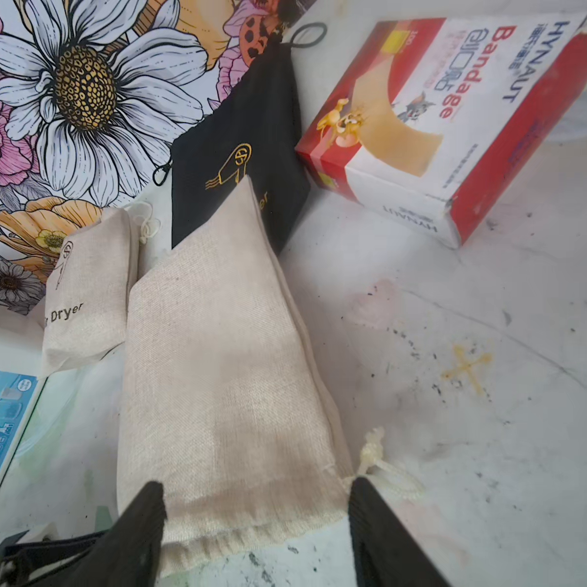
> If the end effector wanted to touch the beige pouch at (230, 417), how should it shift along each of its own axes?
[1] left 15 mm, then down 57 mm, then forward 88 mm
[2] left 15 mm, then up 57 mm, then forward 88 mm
1
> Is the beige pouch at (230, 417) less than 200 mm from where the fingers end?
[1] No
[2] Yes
2
